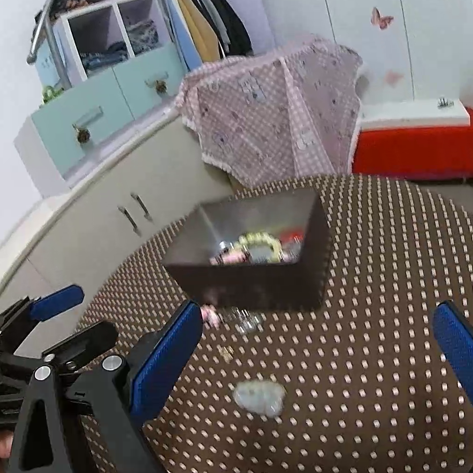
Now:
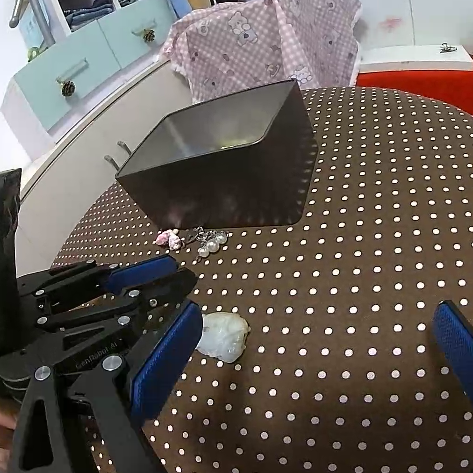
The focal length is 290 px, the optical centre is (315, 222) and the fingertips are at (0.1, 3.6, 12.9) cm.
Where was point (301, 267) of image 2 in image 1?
[324, 345]
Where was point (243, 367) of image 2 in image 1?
[282, 420]
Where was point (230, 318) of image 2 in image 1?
[270, 384]
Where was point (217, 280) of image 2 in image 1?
[257, 355]
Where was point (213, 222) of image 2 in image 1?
[246, 303]
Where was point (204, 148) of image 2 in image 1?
[234, 236]
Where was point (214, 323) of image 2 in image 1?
[258, 388]
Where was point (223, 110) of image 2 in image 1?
[252, 207]
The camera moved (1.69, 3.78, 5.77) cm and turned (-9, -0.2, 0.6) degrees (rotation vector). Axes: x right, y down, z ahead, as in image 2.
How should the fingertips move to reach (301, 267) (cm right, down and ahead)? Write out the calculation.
Match in image 1: (324, 345)
Lens distortion: too large to triangulate
Estimated depth ≈ 17.5 cm
Right of the camera = (x - centre x) × depth / focal length = (301 - 315) × 17.5 / 290 = -0.8 cm
Down from the camera = (y - centre y) × depth / focal length = (267 - 222) × 17.5 / 290 = 2.7 cm
From the fingertips = (right, down, depth) - fingertips = (-0.8, 2.7, 17.5) - (0.1, 3.6, 12.9) = (-0.9, -0.9, 4.6) cm
Is that point where the fingertips would close? no
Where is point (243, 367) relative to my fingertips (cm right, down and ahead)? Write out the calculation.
Match in image 1: (282, 420)
Lens distortion: large, but it has little effect on this depth
With the camera's turn undone = (282, 420) rotated by (9, 0.2, -0.6) degrees = (288, 359)
Disparity in x = 288 - 243 = 45 px
Pixels from centre = 288 - 315 = -27 px
Depth = (focal length × move right - pixels from centre × move ahead) / disparity = (290 × 1.69 - (-27) × 5.77) / 45 = (490.1 - (-155.79)) / 45 = 645.89 / 45 = 14.4 cm
Right of the camera ≈ -4.1 cm
Down from the camera ≈ 8.1 cm
From the fingertips = (right, down, depth) - fingertips = (-4.1, 8.1, 14.4) - (0.1, 3.6, 12.9) = (-4.2, 4.5, 1.5) cm
Is that point where the fingertips would close? no
